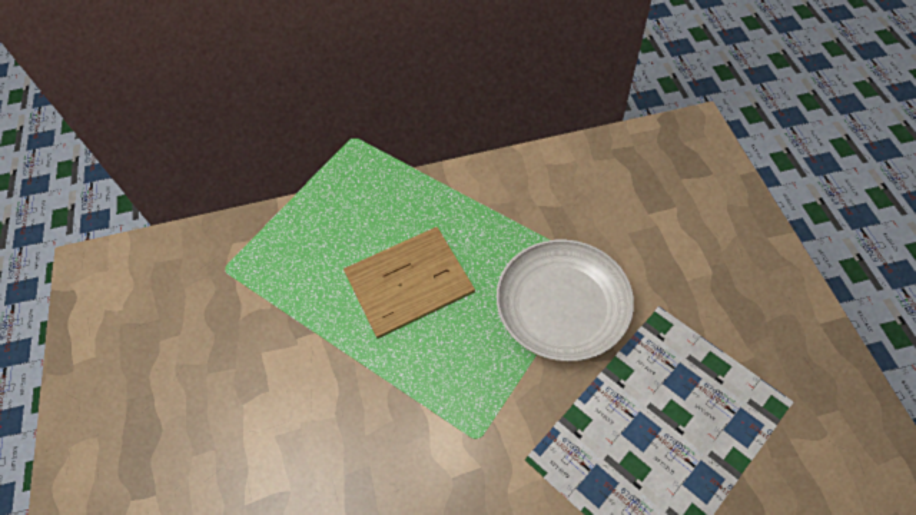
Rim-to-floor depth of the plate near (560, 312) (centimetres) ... 2.3cm
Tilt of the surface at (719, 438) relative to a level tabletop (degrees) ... 0 degrees
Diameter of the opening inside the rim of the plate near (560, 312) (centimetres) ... 18.6cm
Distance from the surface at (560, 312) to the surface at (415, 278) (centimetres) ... 21.8cm
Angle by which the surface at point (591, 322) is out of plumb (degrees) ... 90 degrees
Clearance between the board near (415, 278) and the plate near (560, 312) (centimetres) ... 3.5cm
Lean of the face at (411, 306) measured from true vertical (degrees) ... 90 degrees
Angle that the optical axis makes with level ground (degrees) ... 59 degrees
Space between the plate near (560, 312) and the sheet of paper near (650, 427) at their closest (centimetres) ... 2.0cm
